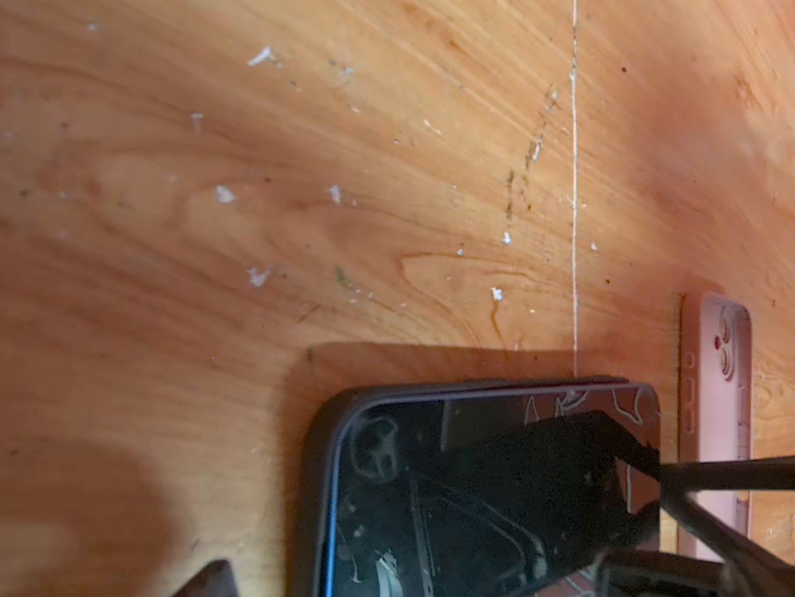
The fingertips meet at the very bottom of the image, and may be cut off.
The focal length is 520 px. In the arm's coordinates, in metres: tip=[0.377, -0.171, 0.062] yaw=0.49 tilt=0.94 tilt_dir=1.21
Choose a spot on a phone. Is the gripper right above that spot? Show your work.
Phone: at (469, 492)
Spot straight below the gripper: (349, 535)
Offset right in the picture ≈ 0.039 m
Offset up in the picture ≈ 0.002 m
Picture right, in the arm's axes = (cos(yaw), sin(yaw)) = (cos(0.49), sin(0.49)) = (0.882, 0.471)
Picture up, in the arm's axes = (-sin(yaw), cos(yaw)) = (-0.471, 0.882)
Move = offset right × picture right + offset up × picture up = 0.039 × (0.882, 0.471) + 0.002 × (-0.471, 0.882) = (0.033, 0.020) m
Goal = tip + move = (0.377, -0.171) + (0.033, 0.020) = (0.410, -0.151) m
Distance to move = √(0.033² + 0.020²) = 0.039 m
Lined up (within 0.02 m)? 0.039 ≥ 0.02, so no
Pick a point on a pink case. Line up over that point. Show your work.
Pink case: at (712, 317)
Spot straight below the gripper: (349, 535)
Offset right in the picture ≈ 0.238 m
Offset up in the picture ≈ 0.052 m
Picture right, in the arm's axes = (cos(yaw), sin(yaw)) = (cos(0.49), sin(0.49)) = (0.882, 0.471)
Picture up, in the arm's axes = (-sin(yaw), cos(yaw)) = (-0.471, 0.882)
Move = offset right × picture right + offset up × picture up = 0.238 × (0.882, 0.471) + 0.052 × (-0.471, 0.882) = (0.185, 0.158) m
Goal = tip + move = (0.377, -0.171) + (0.185, 0.158) = (0.562, -0.013) m
Distance to move = √(0.185² + 0.158²) = 0.243 m
Lined up before moving (within 0.02 m)? 0.243 ≥ 0.02, so no
